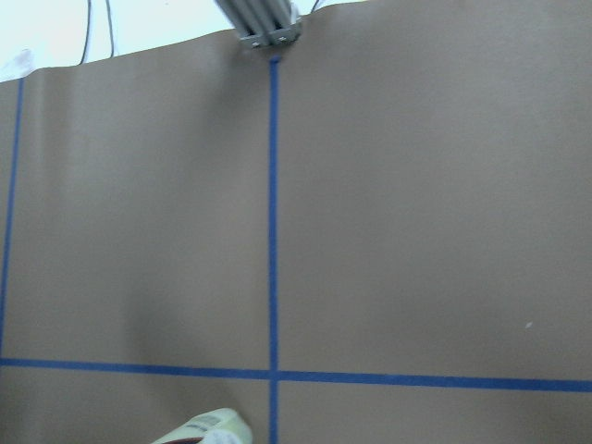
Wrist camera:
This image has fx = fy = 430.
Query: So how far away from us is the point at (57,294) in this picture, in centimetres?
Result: approx. 52.1 cm
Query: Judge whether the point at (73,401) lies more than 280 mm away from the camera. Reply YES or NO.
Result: YES
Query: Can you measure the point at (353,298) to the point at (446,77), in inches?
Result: approx. 9.7 in
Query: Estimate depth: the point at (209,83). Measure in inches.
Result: approx. 19.9 in
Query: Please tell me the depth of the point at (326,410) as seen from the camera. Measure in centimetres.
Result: approx. 42.4 cm
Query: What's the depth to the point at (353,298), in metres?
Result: approx. 0.434 m
